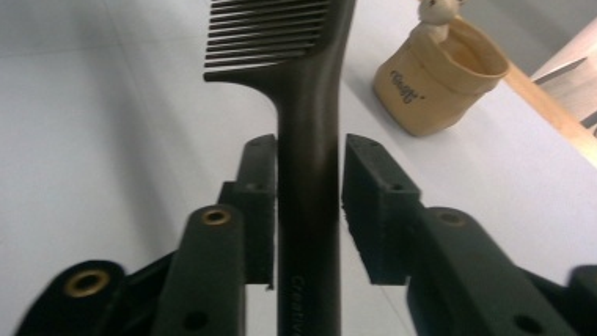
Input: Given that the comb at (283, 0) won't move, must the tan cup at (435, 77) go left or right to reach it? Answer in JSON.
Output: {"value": "left"}
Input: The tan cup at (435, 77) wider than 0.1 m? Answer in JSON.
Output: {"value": false}
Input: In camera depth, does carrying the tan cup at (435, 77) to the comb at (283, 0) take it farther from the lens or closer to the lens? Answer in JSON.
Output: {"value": "closer"}
